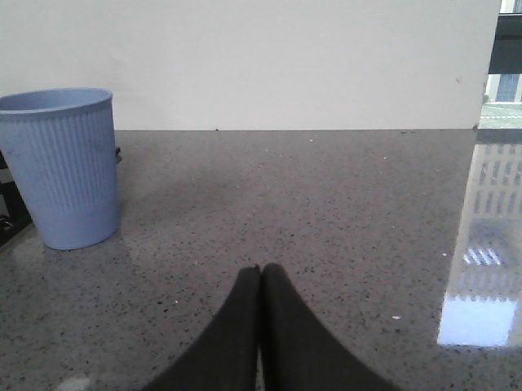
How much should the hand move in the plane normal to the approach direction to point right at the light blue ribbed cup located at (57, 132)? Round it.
Needs 13 centimeters to the left and 1 centimeter up to point at the light blue ribbed cup.
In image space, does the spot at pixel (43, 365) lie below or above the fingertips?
The spot at pixel (43, 365) appears below the fingertips in the photo.
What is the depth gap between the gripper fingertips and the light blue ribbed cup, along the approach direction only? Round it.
Approx. 15 centimeters.
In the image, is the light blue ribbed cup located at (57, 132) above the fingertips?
Yes.
